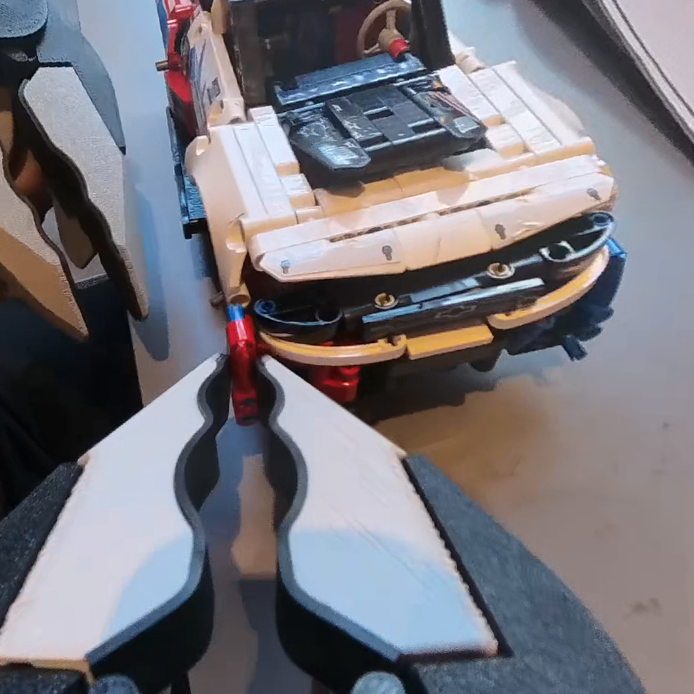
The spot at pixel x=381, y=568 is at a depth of 7.4 cm.
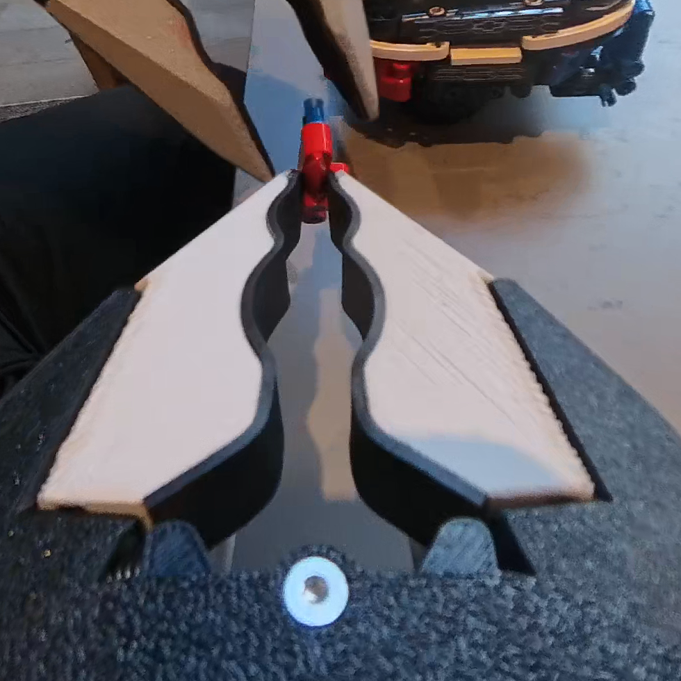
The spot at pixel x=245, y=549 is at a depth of 17.1 cm.
